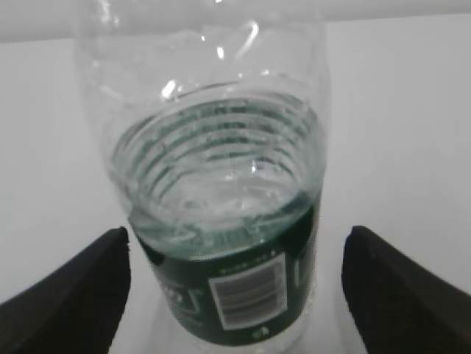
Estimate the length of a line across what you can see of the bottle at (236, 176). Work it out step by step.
Actual size ≈ 13.2 cm
Edges: (110, 176), (323, 176)
Apparent size = 323 − 110 = 213 px
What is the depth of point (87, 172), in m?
0.234
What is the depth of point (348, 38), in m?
0.327
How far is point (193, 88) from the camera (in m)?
0.299
